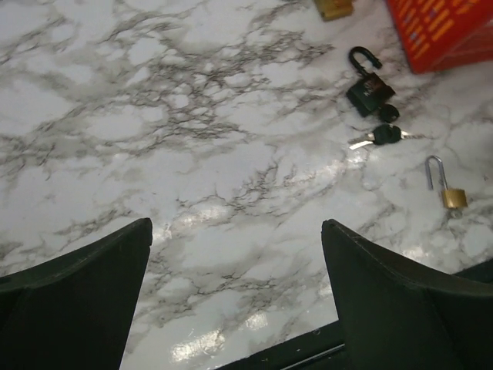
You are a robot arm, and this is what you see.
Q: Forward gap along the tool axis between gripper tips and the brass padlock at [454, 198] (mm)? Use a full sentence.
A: Measured along the approach axis, the fingertips are short of the brass padlock at [454, 198] by 181 mm.
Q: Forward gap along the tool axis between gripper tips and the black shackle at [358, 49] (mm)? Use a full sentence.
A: Measured along the approach axis, the fingertips are short of the black shackle at [358, 49] by 385 mm.
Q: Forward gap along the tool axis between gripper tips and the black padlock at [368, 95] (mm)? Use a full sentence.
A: Measured along the approach axis, the fingertips are short of the black padlock at [368, 95] by 297 mm.
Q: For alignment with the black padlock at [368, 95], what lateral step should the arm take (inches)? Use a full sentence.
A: Laterally, the black padlock at [368, 95] lies away from the gripper tips by 7.0 in right.
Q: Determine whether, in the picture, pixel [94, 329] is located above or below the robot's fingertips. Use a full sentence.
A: Pixel [94, 329] appears below the robot's fingertips in the picture.
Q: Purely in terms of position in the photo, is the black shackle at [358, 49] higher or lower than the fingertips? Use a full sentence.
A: In the photo, the black shackle at [358, 49] appears higher than the fingertips.
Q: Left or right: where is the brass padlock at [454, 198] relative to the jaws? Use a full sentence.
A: For alignment with the brass padlock at [454, 198], the direction of travel is right.
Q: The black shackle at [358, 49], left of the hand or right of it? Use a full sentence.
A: In the photo, the black shackle at [358, 49] is found to the right of the gripper.
